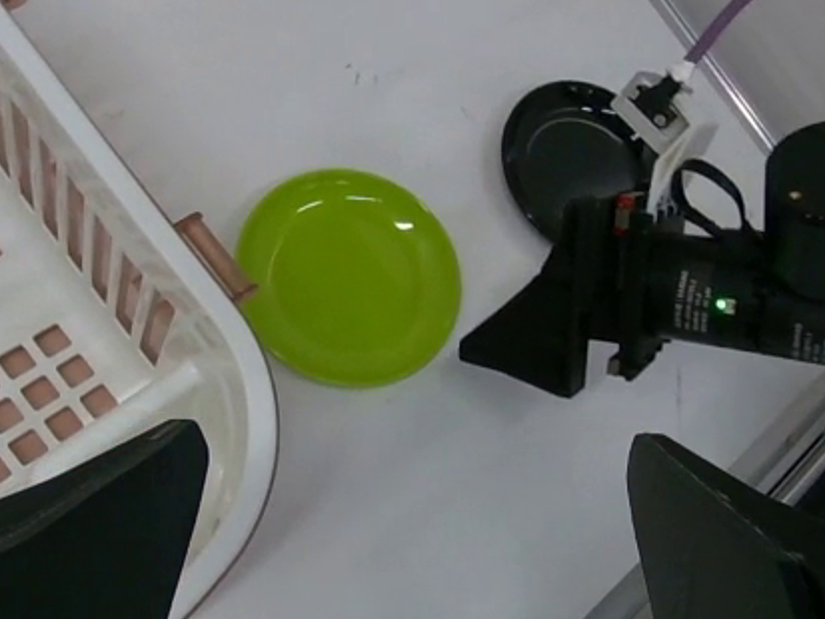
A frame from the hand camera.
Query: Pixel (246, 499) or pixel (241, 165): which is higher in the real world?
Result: Pixel (246, 499) is higher.
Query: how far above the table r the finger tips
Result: The drop is 34.6 cm.
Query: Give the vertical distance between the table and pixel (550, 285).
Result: Its height is 15.6 cm.
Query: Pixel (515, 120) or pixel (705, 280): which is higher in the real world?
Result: It's pixel (705, 280).
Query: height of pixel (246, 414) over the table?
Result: It's 16.2 cm up.
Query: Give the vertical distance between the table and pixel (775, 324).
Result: It's 21.2 cm up.
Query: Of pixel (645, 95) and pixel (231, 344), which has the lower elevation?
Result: It's pixel (231, 344).
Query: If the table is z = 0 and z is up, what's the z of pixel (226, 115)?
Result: It's 0.0 cm up.
